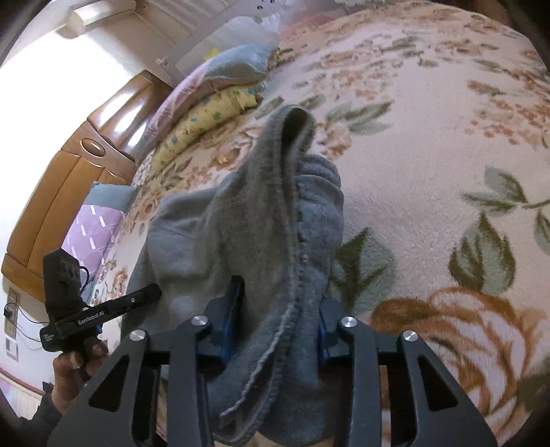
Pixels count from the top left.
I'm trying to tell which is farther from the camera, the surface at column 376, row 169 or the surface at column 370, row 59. The surface at column 370, row 59
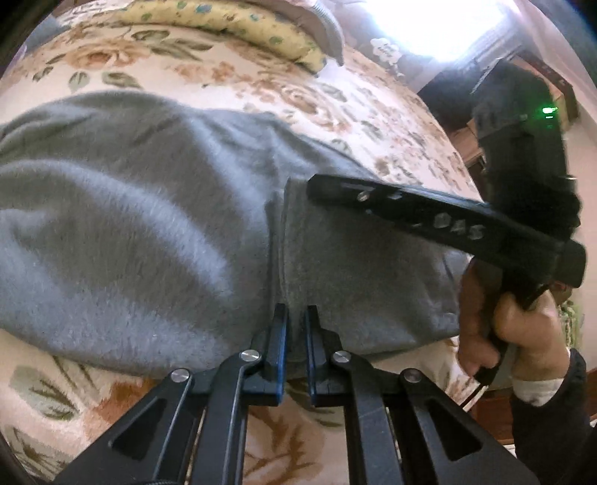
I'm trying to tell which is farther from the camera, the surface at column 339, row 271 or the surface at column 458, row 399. The surface at column 458, row 399
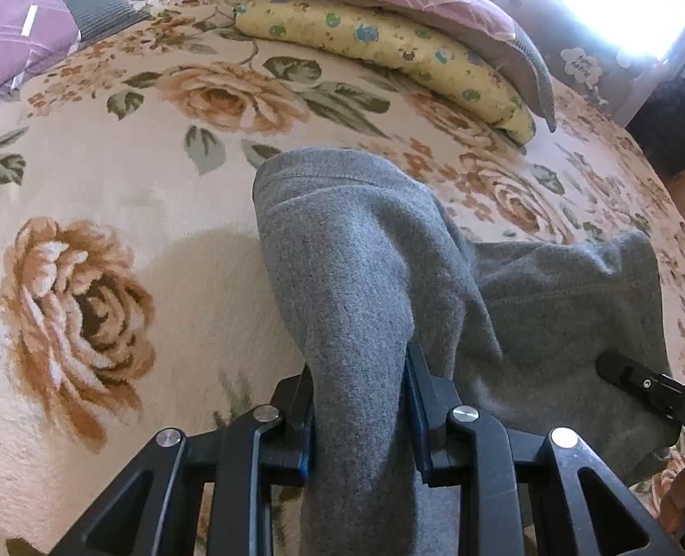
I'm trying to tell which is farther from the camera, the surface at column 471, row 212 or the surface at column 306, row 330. The surface at column 471, row 212
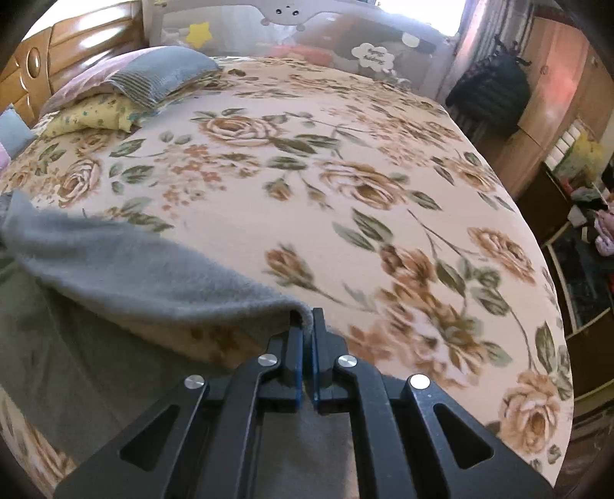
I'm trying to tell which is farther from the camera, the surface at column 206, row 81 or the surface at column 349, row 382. The surface at column 206, row 81
